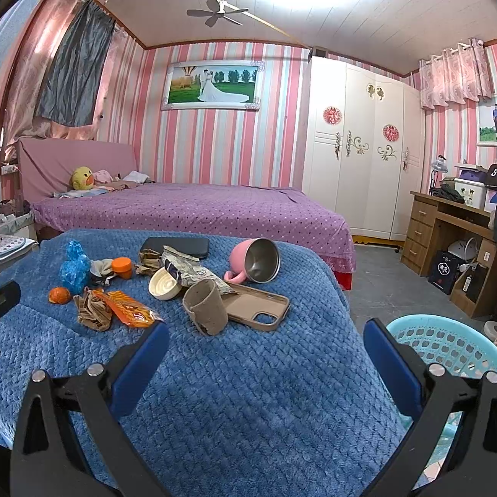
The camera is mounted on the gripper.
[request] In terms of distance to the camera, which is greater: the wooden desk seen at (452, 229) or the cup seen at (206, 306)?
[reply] The wooden desk
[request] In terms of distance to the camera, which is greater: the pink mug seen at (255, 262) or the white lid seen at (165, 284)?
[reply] The pink mug
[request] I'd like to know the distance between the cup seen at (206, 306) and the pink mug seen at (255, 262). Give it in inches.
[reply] ~8.3 in
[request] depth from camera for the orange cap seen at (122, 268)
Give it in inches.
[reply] ~14.0 in
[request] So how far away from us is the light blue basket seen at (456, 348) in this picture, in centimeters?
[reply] ~28.8 cm
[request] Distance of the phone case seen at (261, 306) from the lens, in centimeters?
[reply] ~33.4 cm
